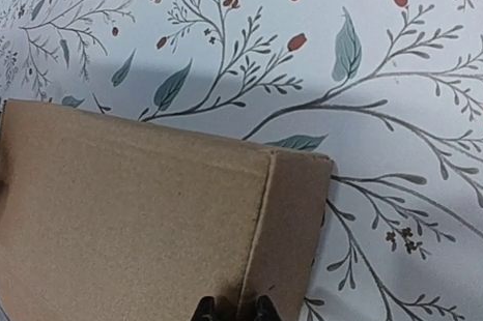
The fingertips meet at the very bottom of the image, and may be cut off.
Which way and how far, horizontally and vertically, to line the fingers up with the box at (x=123, y=221), in centimetres? No need to be exact. Digits only. Positive means left and down.
Answer:
(4, -1)
How far does the TCP still need to travel forward to reach the level of the box at (x=123, y=221), in centimetres? No need to be exact. Digits only.
Answer:
3
